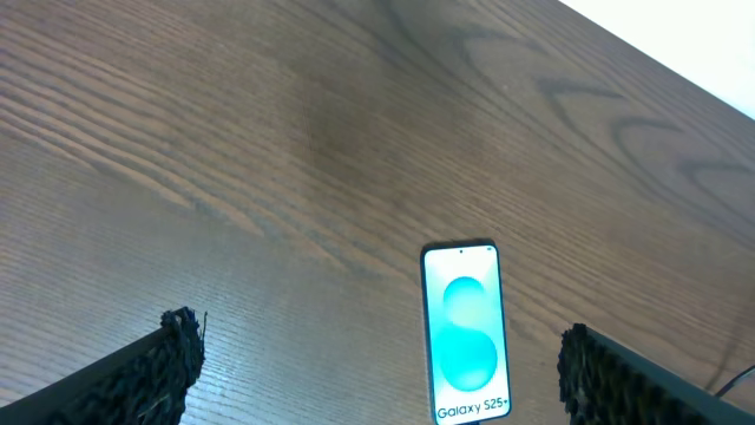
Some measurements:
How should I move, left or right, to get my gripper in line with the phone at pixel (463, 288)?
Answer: right
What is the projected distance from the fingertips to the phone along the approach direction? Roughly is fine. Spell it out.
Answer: eight inches
